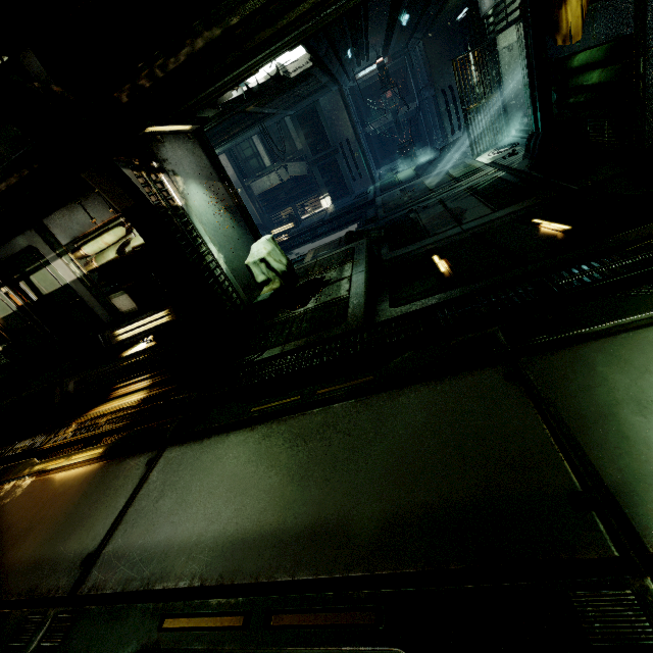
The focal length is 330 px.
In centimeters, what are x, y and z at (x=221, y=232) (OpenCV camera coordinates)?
(-188, -170, 587)

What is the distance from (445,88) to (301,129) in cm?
638

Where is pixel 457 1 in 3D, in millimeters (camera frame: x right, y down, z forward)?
(3953, -9798, 9844)

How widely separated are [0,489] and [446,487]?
6001mm

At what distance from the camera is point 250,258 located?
5.82 meters

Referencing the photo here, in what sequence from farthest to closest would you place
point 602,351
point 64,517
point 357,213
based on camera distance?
point 357,213 → point 64,517 → point 602,351

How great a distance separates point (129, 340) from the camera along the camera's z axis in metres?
6.32

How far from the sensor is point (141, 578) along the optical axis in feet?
7.72

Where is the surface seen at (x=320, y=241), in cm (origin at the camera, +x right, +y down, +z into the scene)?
(-23, -357, 1367)

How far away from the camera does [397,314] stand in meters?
3.88

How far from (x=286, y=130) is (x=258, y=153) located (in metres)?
1.74

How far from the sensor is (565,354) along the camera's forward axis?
2352 millimetres

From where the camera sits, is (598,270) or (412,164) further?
(412,164)

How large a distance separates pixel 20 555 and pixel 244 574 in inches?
109

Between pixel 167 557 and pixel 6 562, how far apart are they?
216 centimetres

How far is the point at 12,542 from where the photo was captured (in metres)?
3.39

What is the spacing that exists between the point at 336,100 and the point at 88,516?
1663 cm

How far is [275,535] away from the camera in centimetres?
217

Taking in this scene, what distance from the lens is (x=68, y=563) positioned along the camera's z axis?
278 centimetres

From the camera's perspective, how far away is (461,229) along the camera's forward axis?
22.1 feet

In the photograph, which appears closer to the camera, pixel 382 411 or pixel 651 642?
pixel 651 642

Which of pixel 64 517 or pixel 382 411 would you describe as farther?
pixel 64 517

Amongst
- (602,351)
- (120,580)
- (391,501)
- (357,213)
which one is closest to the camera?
(391,501)
